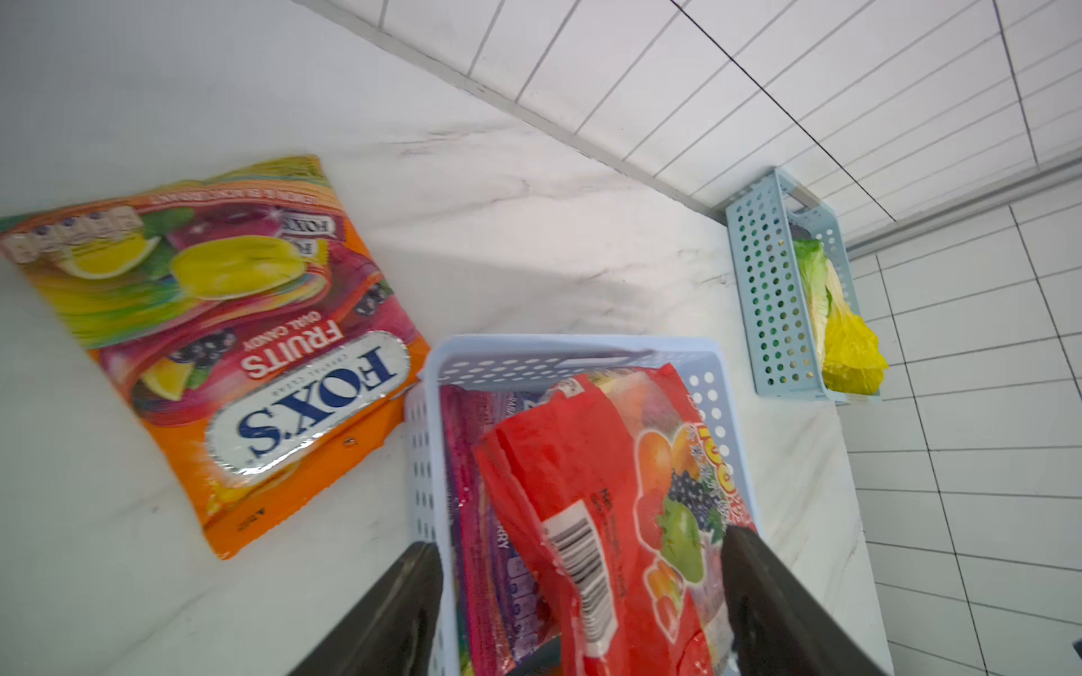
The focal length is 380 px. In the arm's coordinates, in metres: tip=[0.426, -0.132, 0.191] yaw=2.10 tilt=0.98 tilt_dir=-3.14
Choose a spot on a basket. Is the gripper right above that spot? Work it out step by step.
Basket: at (475, 362)
Going straight down, the gripper lands at: (433, 524)
Error right in the image ≈ 0.019 m
Error up in the image ≈ 0.071 m
Image right, in the arm's axes = (cos(yaw), sin(yaw)) = (cos(2.10), sin(2.10)) = (-0.505, 0.863)
Image up, in the arm's axes = (-sin(yaw), cos(yaw)) = (-0.863, -0.505)
Move = error right × image right + error up × image up = 0.019 × (-0.505, 0.863) + 0.071 × (-0.863, -0.505) = (-0.071, -0.019) m
Goal = tip + move = (0.426, -0.132) + (-0.071, -0.019) = (0.355, -0.151) m
Distance to move = √((-0.071)² + (-0.019)²) = 0.073 m
Lined up (within 0.02 m)? 0.073 ≥ 0.02, so no
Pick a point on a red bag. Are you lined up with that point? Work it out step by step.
Red bag: at (610, 484)
Going straight down, the gripper lands at: (433, 524)
Error right in the image ≈ 0.069 m
Error up in the image ≈ 0.014 m
Image right, in the arm's axes = (cos(yaw), sin(yaw)) = (cos(2.10), sin(2.10)) = (-0.505, 0.863)
Image up, in the arm's axes = (-sin(yaw), cos(yaw)) = (-0.863, -0.505)
Move = error right × image right + error up × image up = 0.069 × (-0.505, 0.863) + 0.014 × (-0.863, -0.505) = (-0.047, 0.052) m
Goal = tip + move = (0.426, -0.132) + (-0.047, 0.052) = (0.379, -0.080) m
Distance to move = √((-0.047)² + 0.052²) = 0.070 m
Lined up (within 0.02 m)? 0.070 ≥ 0.02, so no
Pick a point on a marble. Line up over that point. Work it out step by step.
Marble: at (516, 240)
Going straight down, the gripper lands at: (433, 524)
Error right in the image ≈ 0.081 m
Error up in the image ≈ 0.203 m
Image right, in the arm's axes = (cos(yaw), sin(yaw)) = (cos(2.10), sin(2.10)) = (-0.505, 0.863)
Image up, in the arm's axes = (-sin(yaw), cos(yaw)) = (-0.863, -0.505)
Move = error right × image right + error up × image up = 0.081 × (-0.505, 0.863) + 0.203 × (-0.863, -0.505) = (-0.216, -0.033) m
Goal = tip + move = (0.426, -0.132) + (-0.216, -0.033) = (0.210, -0.165) m
Distance to move = √((-0.216)² + (-0.033)²) = 0.219 m
Lined up to begin with (within 0.02 m)? 0.219 ≥ 0.02, so no
